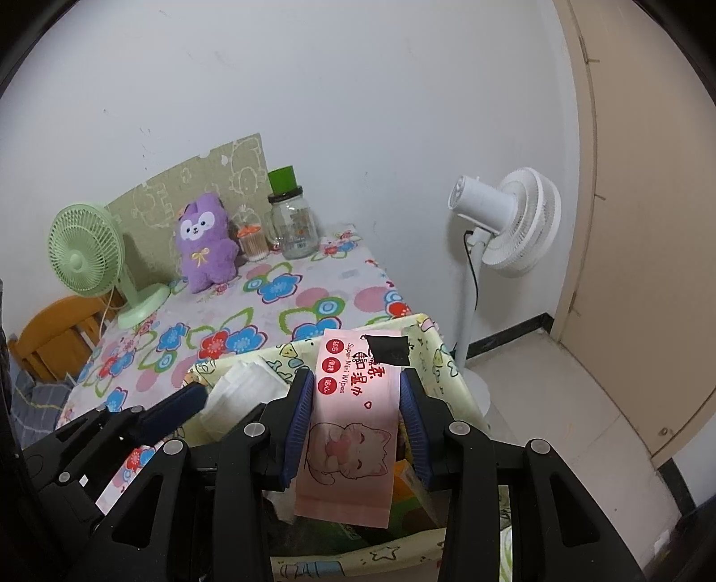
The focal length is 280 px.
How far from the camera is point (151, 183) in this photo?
0.492 metres

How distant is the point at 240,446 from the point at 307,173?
25.13 inches

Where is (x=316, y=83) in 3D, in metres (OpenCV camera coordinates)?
(-0.090, -0.507, 0.469)

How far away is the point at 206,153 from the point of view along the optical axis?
1.643 feet

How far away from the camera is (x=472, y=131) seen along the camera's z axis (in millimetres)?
596

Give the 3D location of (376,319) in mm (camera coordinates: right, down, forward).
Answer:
(27, 16, 357)

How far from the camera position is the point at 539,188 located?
0.460 metres

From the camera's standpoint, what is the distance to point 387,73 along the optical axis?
1.572ft

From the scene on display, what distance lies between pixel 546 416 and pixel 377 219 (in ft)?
3.135

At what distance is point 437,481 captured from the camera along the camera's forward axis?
0.212 feet

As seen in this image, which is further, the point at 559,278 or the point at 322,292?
the point at 559,278

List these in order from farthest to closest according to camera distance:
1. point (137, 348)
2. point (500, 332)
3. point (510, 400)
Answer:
point (500, 332) → point (510, 400) → point (137, 348)

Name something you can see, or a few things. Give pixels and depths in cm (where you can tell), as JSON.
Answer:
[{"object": "white floor fan", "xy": [510, 220], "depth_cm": 54.6}, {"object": "purple plush toy", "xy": [206, 242], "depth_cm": 50.9}, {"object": "white tissue pack", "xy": [242, 385], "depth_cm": 17.4}, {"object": "yellow cartoon-print fabric basket", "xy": [430, 340], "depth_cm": 17.9}, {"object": "door", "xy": [649, 224]}]

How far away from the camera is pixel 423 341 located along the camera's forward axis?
0.193m

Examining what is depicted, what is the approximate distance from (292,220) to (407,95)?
431 millimetres

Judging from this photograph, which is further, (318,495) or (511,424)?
(511,424)

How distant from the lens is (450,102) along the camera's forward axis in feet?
1.779

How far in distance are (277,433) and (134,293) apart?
0.681m
